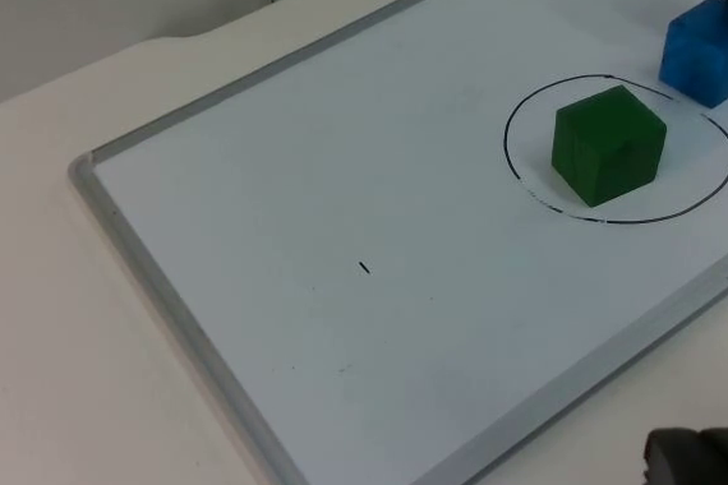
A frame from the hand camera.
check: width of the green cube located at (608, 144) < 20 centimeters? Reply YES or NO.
YES
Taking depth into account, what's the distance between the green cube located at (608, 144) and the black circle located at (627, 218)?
around 54 millimeters
